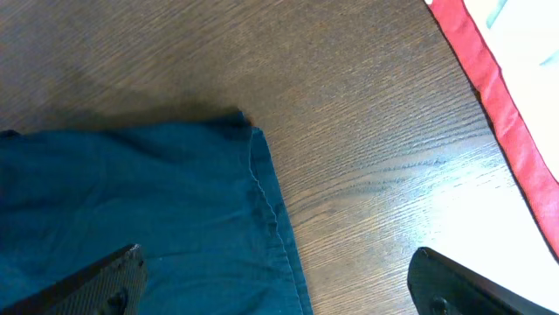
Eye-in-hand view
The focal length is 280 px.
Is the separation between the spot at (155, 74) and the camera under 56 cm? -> yes
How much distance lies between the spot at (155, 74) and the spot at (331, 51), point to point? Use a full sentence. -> Taking depth into account, the spot at (155, 74) and the spot at (331, 51) are 15.1 cm apart.
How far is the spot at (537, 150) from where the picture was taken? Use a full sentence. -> The spot at (537, 150) lies at roughly 21.0 cm from the camera.
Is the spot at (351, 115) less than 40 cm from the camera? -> yes
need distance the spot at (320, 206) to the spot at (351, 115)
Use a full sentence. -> The actual distance between the spot at (320, 206) and the spot at (351, 115) is close to 8.1 cm.
